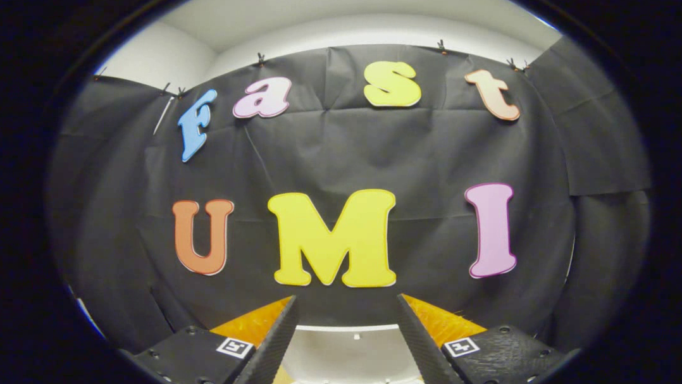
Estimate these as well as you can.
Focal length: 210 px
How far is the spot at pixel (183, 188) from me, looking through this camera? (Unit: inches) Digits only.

23.6

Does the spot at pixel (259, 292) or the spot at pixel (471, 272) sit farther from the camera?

spot at pixel (259, 292)

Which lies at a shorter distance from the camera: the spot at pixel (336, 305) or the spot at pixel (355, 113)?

spot at pixel (336, 305)

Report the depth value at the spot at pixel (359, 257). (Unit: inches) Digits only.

19.8

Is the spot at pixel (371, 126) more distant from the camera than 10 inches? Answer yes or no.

Yes

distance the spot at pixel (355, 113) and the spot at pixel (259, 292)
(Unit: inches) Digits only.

27.3

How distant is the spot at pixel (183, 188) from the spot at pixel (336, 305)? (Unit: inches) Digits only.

28.3

